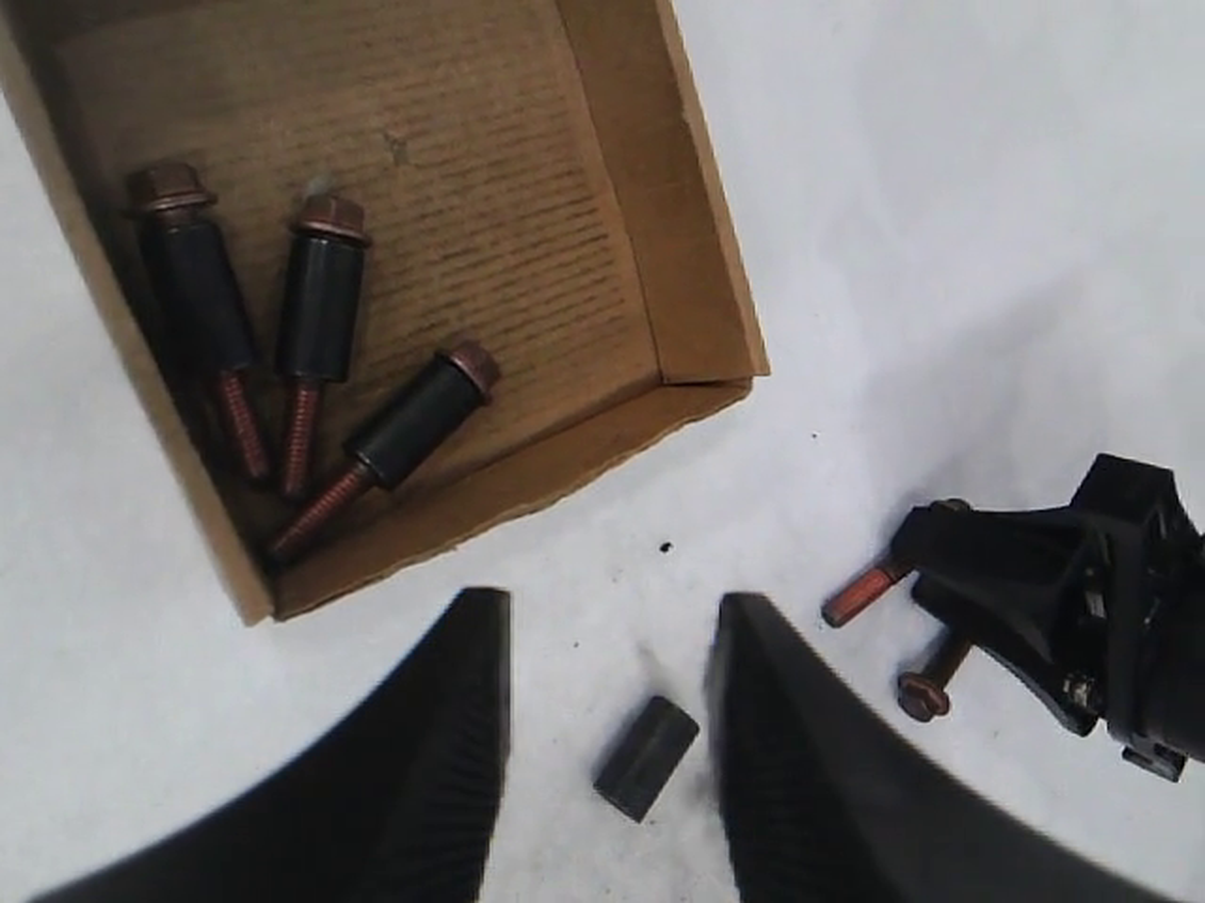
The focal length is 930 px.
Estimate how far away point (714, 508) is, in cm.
31.8
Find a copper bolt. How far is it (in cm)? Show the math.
Location: (923, 697)
Edges: (915, 719), (945, 634)
Apparent size = sqrt((945 - 915)**2 + (719 - 634)**2) = 90 px
True size ~ 3.7 cm
Depth = focal length * true size / apparent size = 930 * 3.7 / 90 = 38.2 cm
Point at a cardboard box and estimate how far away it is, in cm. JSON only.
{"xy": [520, 149], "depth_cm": 27.4}
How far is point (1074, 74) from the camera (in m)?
0.418
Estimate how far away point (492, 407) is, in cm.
27.0
